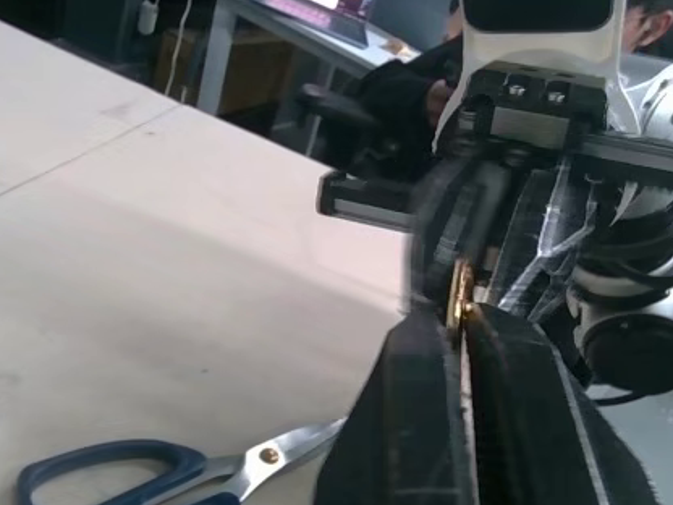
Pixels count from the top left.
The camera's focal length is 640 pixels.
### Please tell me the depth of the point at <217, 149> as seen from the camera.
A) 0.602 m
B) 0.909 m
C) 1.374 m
A)

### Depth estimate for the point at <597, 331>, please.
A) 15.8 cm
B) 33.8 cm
B)

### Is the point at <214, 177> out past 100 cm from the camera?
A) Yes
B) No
B)

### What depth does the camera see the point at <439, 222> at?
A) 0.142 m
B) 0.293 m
A)

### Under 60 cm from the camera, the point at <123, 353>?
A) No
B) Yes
B)

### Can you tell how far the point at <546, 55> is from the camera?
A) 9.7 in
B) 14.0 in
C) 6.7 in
C)

